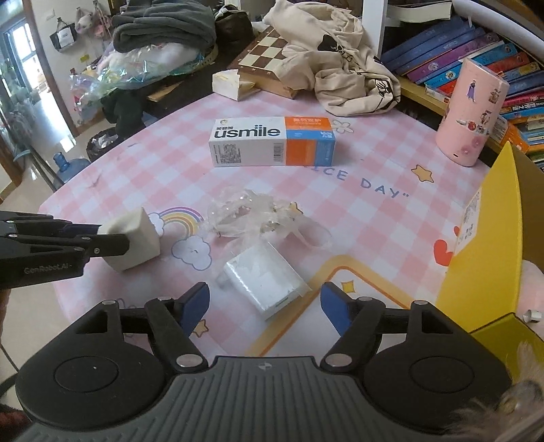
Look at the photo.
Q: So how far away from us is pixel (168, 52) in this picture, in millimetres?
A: around 384 mm
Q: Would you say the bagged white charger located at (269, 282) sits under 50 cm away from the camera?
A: yes
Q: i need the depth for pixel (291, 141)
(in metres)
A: around 0.279 m
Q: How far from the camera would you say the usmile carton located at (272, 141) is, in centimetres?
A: around 28.0 cm
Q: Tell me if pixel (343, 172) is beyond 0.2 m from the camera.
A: yes
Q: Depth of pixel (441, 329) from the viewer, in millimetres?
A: around 66 mm
